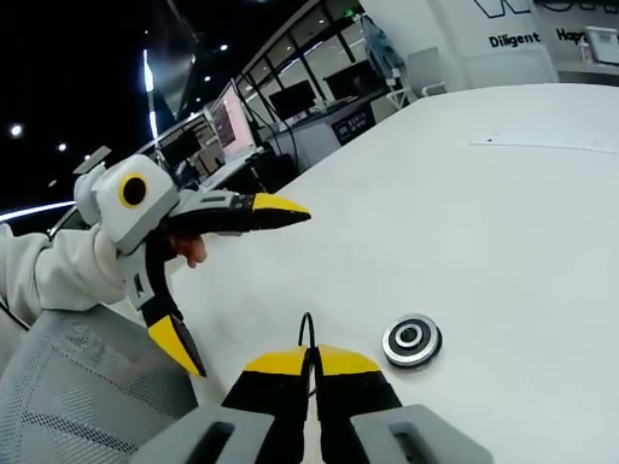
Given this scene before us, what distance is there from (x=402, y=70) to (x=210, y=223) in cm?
250.7

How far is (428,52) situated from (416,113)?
1.578 meters

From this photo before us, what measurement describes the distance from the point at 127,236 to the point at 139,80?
168.46 inches

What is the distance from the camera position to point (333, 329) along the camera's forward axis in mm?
225

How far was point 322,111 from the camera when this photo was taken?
235.1 centimetres

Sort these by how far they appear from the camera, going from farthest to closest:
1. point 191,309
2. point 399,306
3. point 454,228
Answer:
point 191,309 > point 454,228 > point 399,306

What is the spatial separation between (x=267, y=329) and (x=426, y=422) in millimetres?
240

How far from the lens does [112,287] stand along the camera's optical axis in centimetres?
23.0

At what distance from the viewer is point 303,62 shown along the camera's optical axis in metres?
3.586

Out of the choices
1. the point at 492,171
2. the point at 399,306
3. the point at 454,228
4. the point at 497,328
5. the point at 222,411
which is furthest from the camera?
the point at 492,171

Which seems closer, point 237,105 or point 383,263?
point 383,263

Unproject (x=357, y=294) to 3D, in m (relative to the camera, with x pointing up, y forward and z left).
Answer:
(-0.063, 0.248, -0.048)

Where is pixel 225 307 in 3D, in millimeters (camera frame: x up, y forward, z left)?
(-109, 339, 119)

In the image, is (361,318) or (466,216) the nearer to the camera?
(361,318)

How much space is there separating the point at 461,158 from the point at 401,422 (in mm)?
425

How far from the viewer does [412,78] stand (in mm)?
1916

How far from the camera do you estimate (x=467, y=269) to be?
0.199m

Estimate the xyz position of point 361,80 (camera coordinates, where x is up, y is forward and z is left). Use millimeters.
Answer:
(1498, 2175, -521)

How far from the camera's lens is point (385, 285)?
0.787 ft

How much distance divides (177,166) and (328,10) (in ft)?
10.662

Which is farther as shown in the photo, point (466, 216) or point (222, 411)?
point (466, 216)

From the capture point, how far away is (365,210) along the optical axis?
1.248ft

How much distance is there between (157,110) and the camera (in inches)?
146.68
